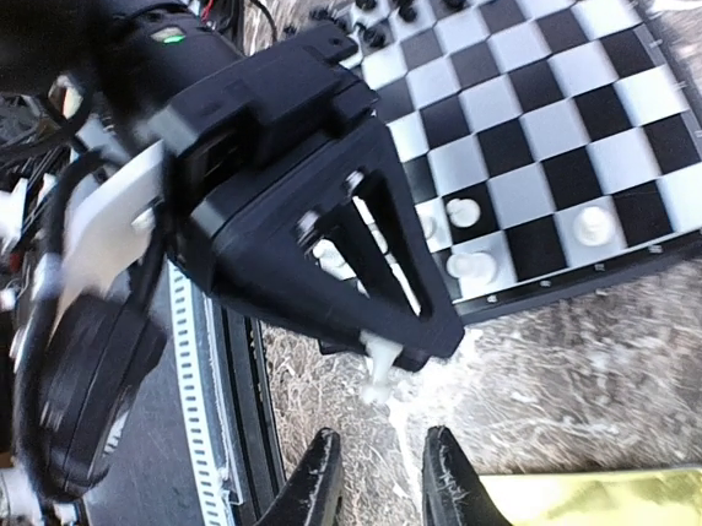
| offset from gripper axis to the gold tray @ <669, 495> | Right 163 mm and down 119 mm |
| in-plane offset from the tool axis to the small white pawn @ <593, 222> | Right 112 mm and up 4 mm |
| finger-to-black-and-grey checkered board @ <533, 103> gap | 212 mm |
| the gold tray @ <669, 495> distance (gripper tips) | 204 mm |
